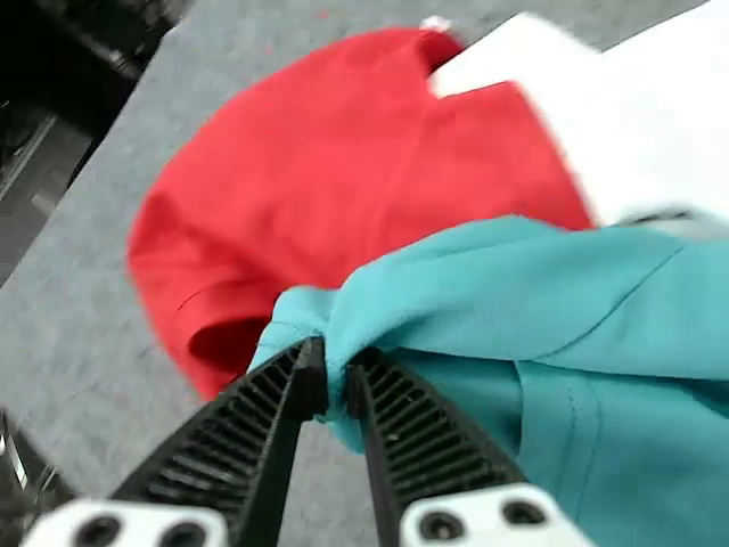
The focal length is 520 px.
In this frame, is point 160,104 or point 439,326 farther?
point 160,104

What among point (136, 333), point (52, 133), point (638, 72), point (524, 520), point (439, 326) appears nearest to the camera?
point (524, 520)

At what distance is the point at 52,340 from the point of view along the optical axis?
36.2 cm

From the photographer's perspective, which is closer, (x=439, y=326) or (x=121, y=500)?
(x=121, y=500)

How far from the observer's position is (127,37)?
149.8cm

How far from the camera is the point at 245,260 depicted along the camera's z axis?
0.257 metres

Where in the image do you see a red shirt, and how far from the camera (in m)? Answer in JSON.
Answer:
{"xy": [343, 194], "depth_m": 0.247}

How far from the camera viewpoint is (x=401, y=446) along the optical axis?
0.091 metres

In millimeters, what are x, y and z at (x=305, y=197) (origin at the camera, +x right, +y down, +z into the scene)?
(-22, -34, 252)

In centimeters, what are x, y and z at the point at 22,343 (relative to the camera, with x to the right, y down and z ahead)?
(-23.6, 5.4, 37.4)

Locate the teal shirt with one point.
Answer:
(547, 331)

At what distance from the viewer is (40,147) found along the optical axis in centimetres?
178.3

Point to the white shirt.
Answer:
(638, 114)

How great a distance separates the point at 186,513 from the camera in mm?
72

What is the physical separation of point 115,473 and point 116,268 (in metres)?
0.131

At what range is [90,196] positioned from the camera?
378mm

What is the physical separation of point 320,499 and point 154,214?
0.169 metres

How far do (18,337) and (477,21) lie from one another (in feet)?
1.237

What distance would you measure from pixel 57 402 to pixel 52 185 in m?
1.620

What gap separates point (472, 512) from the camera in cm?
7.3
